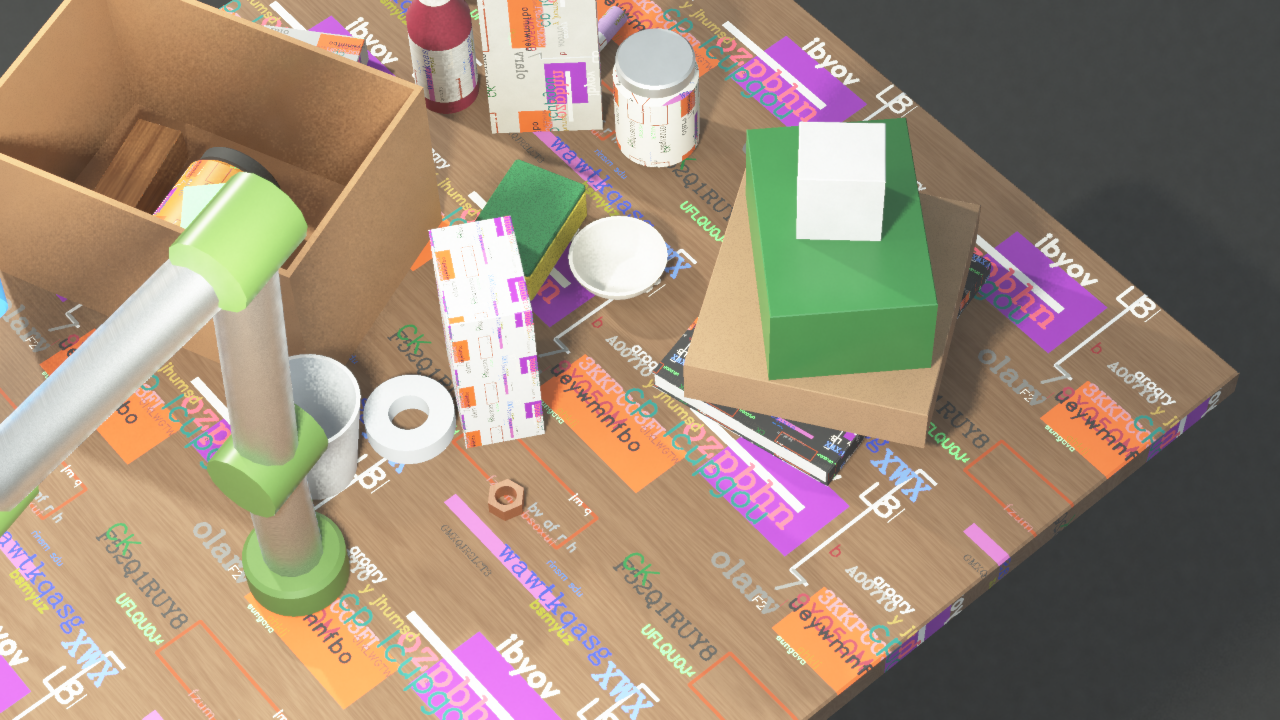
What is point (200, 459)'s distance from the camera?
6.828ft

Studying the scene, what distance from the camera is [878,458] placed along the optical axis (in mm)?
2066

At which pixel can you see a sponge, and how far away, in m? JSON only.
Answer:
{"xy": [538, 216], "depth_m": 2.155}

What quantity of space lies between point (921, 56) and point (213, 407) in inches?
48.85

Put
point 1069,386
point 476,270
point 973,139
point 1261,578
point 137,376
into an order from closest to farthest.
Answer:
1. point 137,376
2. point 476,270
3. point 1069,386
4. point 1261,578
5. point 973,139

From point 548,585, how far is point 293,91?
0.46m

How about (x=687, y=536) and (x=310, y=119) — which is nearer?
(x=687, y=536)

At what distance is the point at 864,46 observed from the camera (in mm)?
3098

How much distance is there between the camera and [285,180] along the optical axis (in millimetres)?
2229

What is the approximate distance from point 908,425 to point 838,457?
0.196 feet

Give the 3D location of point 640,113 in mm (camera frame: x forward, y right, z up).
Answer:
(2169, 0, 199)

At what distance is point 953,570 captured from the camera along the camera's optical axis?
6.592 ft

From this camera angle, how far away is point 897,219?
2.01m

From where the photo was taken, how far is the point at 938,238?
2.10 m

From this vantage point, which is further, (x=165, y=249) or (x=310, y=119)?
(x=310, y=119)

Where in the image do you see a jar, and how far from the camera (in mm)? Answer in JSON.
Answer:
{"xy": [656, 98], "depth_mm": 2157}

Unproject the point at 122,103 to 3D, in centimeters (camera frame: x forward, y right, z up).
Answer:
(226.0, -43.4, 21.5)

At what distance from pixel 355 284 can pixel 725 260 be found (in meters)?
0.29

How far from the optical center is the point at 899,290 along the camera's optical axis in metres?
1.97
